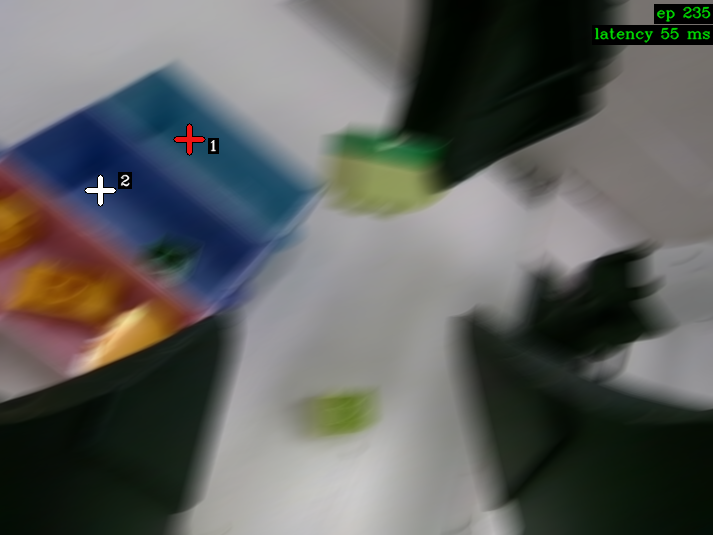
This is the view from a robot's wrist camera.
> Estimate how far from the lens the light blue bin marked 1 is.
40.9 centimetres
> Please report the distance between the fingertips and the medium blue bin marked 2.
31.2 centimetres
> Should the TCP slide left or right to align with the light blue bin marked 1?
left
